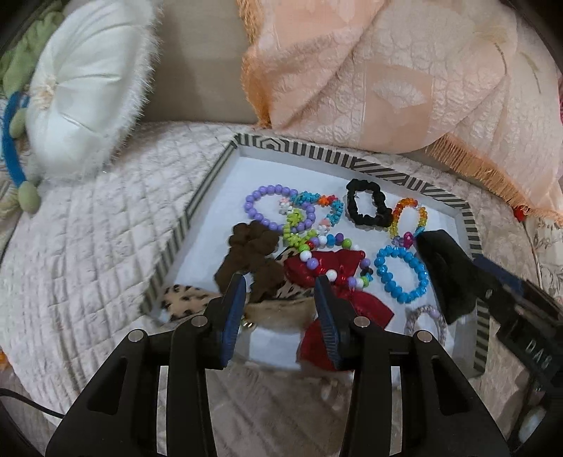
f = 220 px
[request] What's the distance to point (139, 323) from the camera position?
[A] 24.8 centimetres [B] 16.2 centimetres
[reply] B
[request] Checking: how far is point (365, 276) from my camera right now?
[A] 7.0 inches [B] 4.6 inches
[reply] A
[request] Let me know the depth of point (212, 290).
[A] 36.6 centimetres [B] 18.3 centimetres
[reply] B
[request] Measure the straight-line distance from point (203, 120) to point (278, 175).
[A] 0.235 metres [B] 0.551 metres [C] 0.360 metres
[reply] A
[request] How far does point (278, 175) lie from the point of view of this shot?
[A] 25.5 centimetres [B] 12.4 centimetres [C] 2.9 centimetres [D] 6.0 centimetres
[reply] A
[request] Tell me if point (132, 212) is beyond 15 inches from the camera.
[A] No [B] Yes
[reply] A
